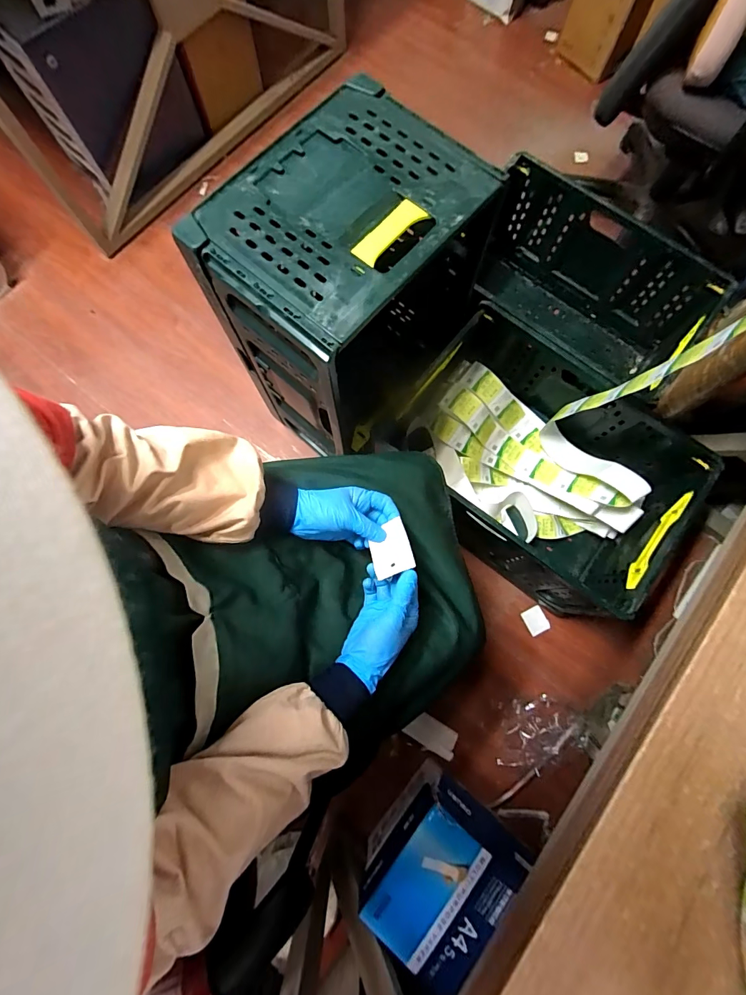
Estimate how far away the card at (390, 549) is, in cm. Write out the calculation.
Opposite edges: (383, 524), (398, 574)
Real span: about 6.5 cm
Apparent span = sqrt((398 - 383)^2 + (574 - 524)^2) = 52 px
Focal length: about 400 px
Depth = focal length * real span / apparent span = 400 * 6.5 / 52 = 50.0 cm
